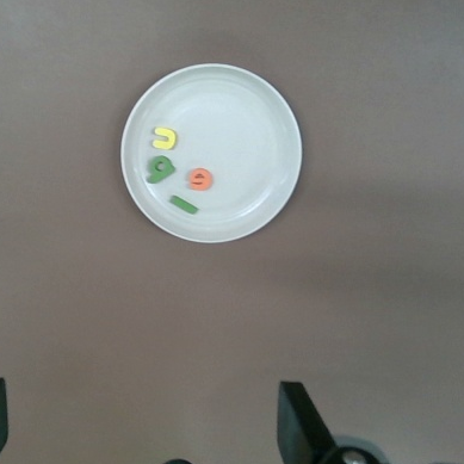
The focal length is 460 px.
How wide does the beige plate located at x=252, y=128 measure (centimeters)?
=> Best guess: 20.0 cm.
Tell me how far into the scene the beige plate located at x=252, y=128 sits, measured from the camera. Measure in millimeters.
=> 518 mm, roughly.
